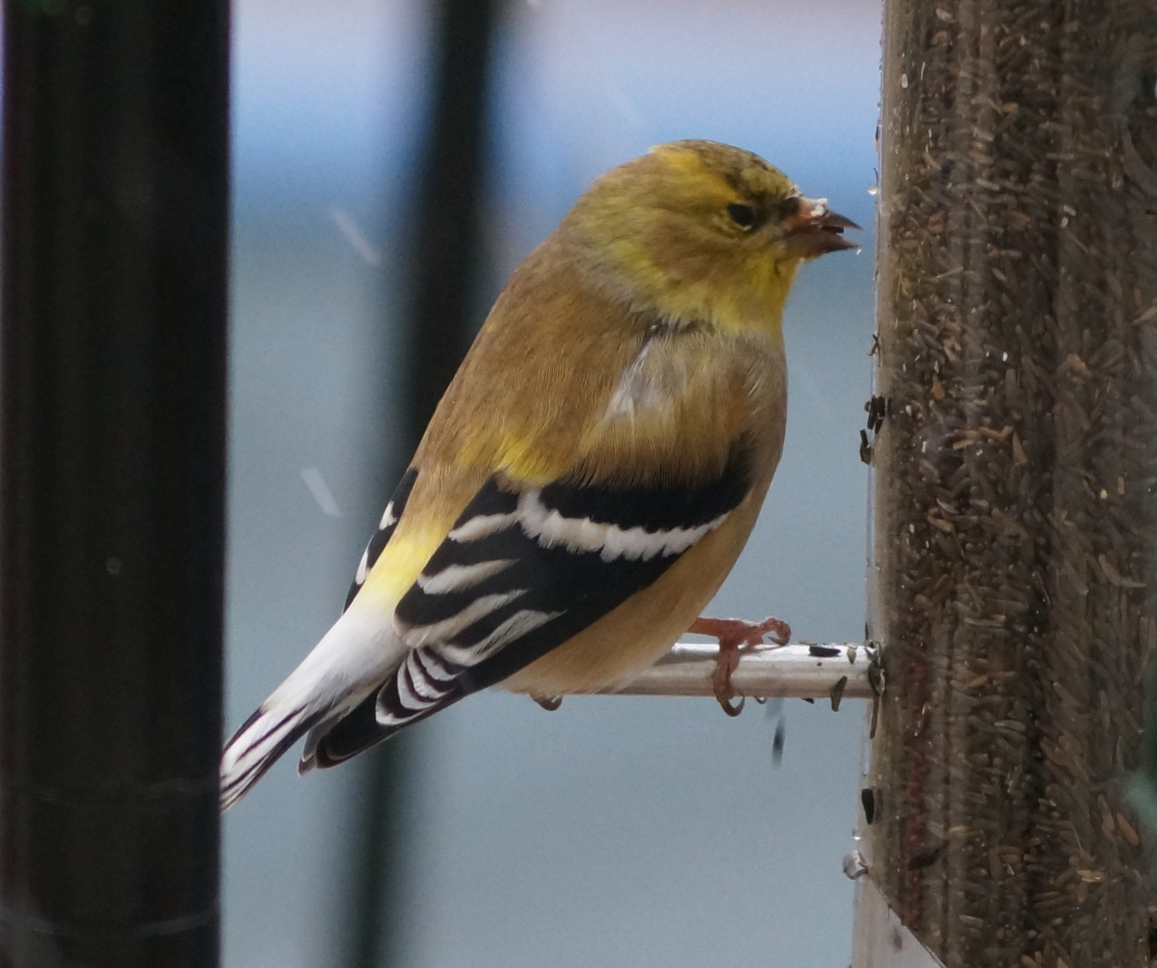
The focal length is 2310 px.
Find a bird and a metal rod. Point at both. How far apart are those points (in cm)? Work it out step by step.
Bird: at (576, 464), depth: about 33.2 cm
Metal rod: at (761, 672), depth: about 32.1 cm
Difference in the image plane: about 3.9 cm
Depth difference = 33.2 - 32.1 = 1.1 cm
Distance = sqrt(difference in the image plane^2 + depth difference^2) = sqrt(3.9^2 + 1.1^2) = 4.1 cm
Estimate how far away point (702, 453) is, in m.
0.337
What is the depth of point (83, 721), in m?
0.209
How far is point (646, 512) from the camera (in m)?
0.332
